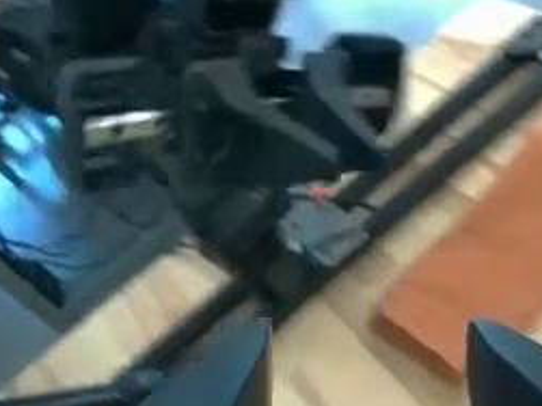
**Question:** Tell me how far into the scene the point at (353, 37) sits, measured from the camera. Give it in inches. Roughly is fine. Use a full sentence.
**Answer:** The depth of the point at (353, 37) is 14 inches.

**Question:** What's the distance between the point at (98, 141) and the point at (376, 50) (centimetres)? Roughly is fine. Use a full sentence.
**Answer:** Taking depth into account, the point at (98, 141) and the point at (376, 50) are 15 centimetres apart.

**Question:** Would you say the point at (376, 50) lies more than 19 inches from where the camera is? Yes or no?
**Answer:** no

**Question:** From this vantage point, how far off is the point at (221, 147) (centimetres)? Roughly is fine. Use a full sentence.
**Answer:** The range from the camera to the point at (221, 147) is 31 centimetres.

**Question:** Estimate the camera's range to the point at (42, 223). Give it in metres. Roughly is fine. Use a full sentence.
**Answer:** The z-distance from the camera to the point at (42, 223) is 2.52 metres.

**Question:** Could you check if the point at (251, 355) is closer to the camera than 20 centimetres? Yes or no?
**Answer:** yes

